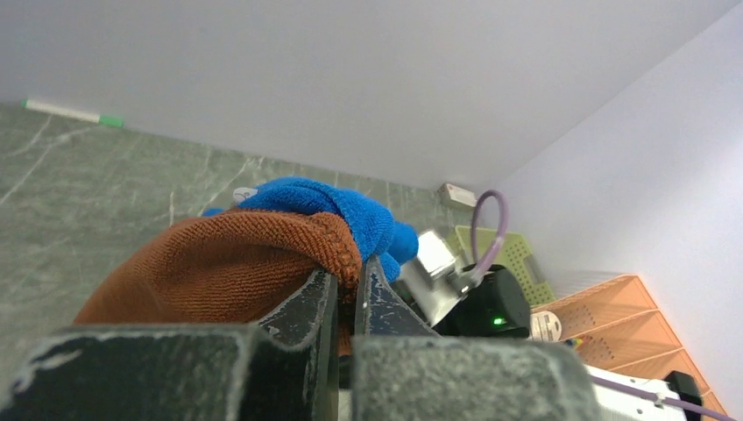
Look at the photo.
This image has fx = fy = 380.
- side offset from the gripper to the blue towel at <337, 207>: 0.6 centimetres to the left
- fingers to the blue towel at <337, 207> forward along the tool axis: 1.1 centimetres
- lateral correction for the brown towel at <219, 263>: left
